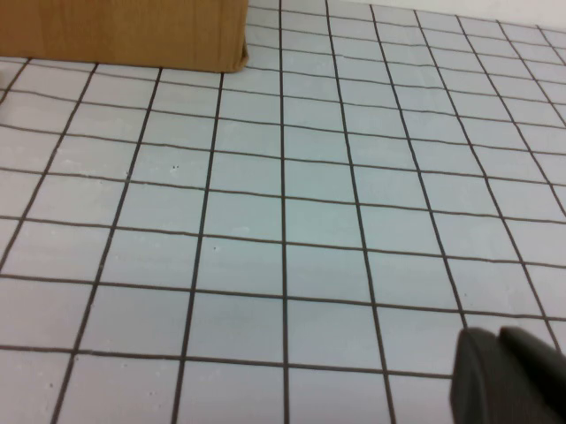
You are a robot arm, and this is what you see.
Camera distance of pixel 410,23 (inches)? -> 21.5
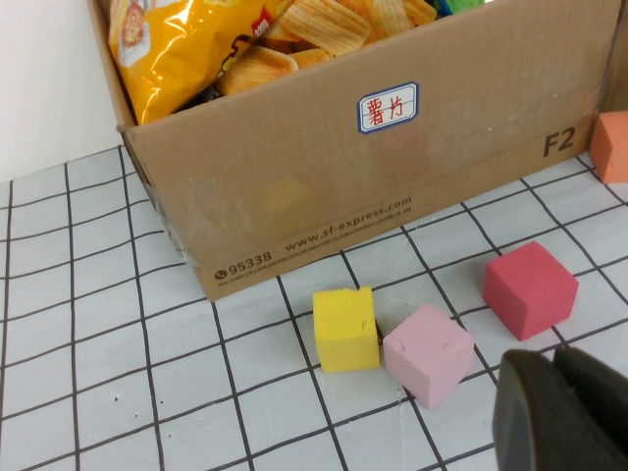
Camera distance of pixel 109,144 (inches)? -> 21.8
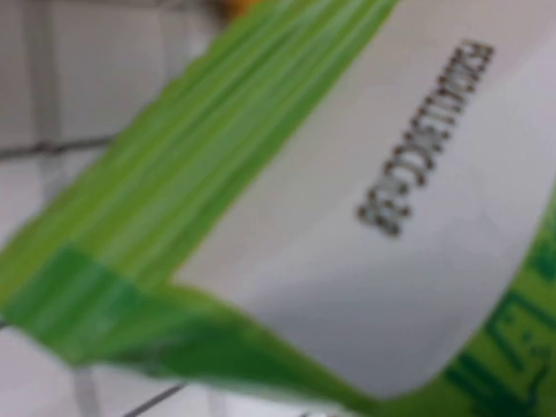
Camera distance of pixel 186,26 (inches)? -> 8.4
